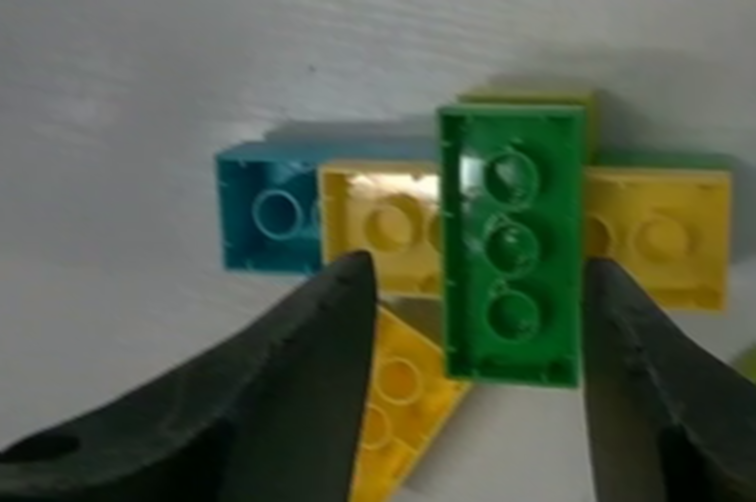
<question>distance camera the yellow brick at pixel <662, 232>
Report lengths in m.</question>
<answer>Roughly 0.220 meters</answer>
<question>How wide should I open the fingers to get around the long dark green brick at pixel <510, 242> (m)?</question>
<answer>Roughly 0.031 meters</answer>
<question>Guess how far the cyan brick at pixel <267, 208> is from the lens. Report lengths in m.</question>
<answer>Roughly 0.246 meters</answer>
